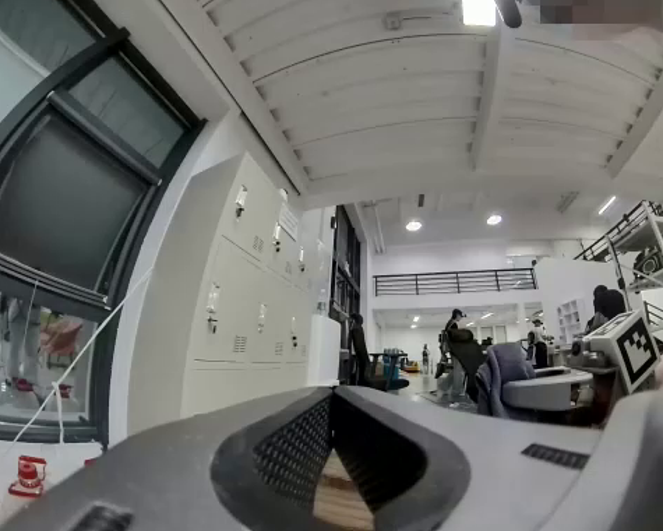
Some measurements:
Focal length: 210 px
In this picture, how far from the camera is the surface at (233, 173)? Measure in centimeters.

Somewhere near 85.5 cm.

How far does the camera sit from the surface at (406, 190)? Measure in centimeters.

It's about 213.1 cm away.

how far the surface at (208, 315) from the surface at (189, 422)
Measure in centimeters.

Straight line: 71.9 cm.

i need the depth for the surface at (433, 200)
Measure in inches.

Looks like 198.8 in.

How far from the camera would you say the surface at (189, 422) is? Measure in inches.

Roughly 2.3 in from the viewpoint.

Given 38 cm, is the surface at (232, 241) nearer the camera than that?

No

